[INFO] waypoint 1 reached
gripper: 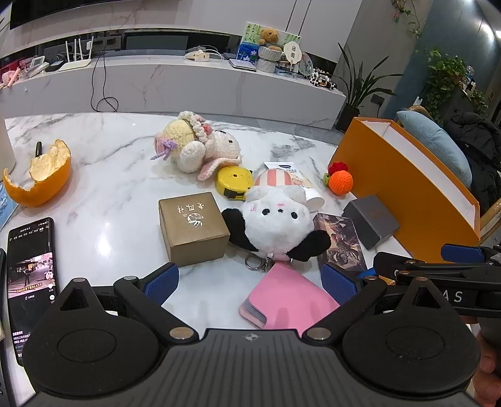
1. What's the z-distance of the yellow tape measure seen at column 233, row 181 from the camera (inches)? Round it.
12 in.
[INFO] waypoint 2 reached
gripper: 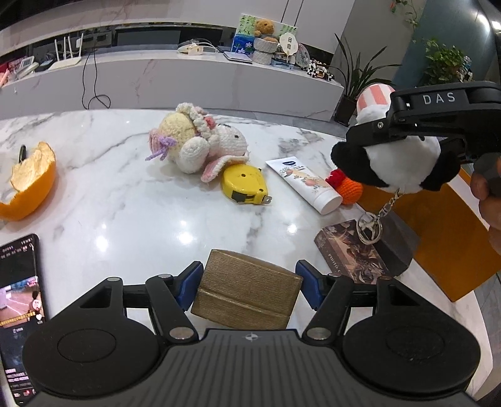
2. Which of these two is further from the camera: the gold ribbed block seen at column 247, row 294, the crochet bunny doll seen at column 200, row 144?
The crochet bunny doll.
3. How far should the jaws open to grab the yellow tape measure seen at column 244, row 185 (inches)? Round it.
2 in.
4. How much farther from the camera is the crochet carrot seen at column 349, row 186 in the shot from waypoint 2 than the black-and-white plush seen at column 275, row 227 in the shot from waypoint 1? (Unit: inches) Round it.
3 in.
